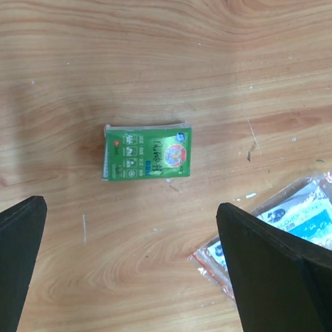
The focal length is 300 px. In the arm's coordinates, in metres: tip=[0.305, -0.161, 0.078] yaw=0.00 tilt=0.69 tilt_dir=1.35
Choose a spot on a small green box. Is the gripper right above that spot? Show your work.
Small green box: pixel (148, 152)
Going straight down, the gripper lands at: (117, 183)
Gap right in the image ~ 0.019 m
Gap up in the image ~ 0.020 m
Image right, in the arm's axes = (cos(yaw), sin(yaw)) = (cos(0.00), sin(0.00)) = (1.000, 0.000)
Image up, in the arm's axes = (-sin(yaw), cos(yaw)) = (0.000, 1.000)
Move = gap right * image right + gap up * image up = 0.019 * (1.000, 0.000) + 0.020 * (0.000, 1.000) = (0.019, 0.020) m
Target = tip + move = (0.305, -0.161) + (0.019, 0.020) = (0.324, -0.141) m
Distance to move = sqrt(0.019**2 + 0.020**2) = 0.028 m
Lined up (within 0.02 m)? 0.028 >= 0.02, so no
